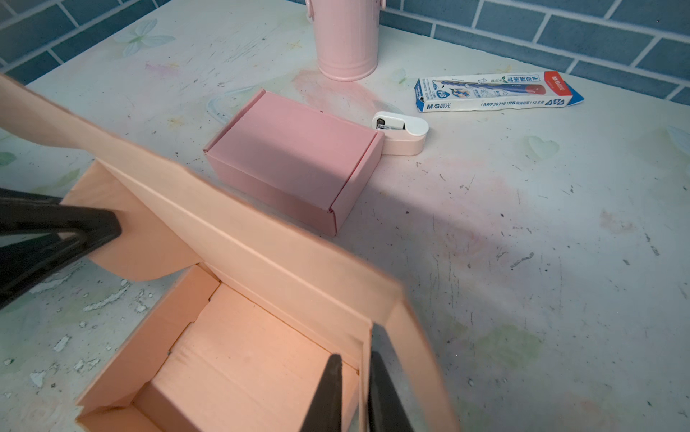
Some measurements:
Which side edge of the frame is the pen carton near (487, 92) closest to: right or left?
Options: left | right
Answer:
right
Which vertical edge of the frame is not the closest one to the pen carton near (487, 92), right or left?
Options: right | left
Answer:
left
